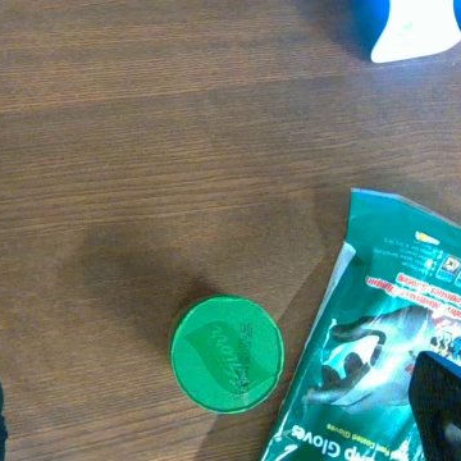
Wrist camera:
Q1. Am I, at my fingertips, closer than 8.7 cm to the green-lidded jar?
a. No
b. Yes
A1. a. No

